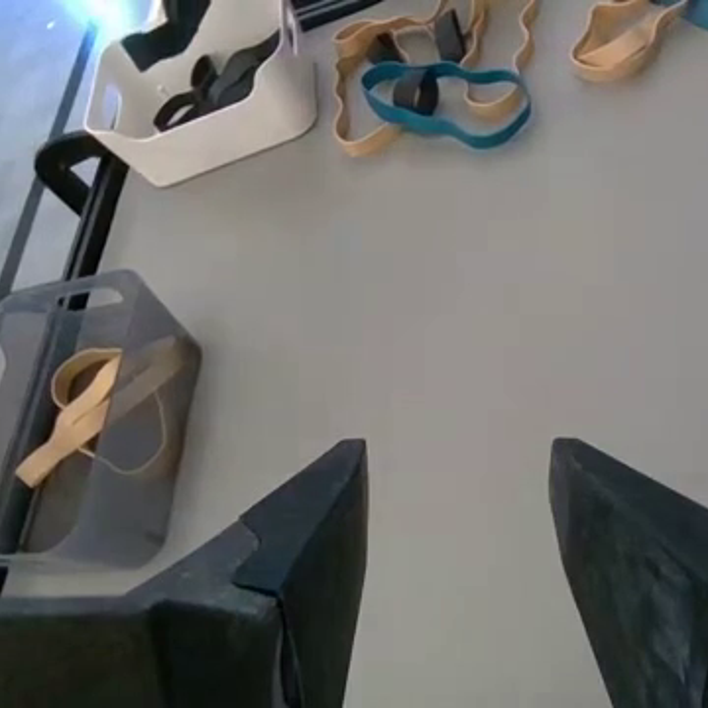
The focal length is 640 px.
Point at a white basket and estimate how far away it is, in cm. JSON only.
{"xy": [177, 154], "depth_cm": 56.7}
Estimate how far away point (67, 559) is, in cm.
37.2
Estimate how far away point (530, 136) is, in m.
0.480
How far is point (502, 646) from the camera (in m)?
0.327
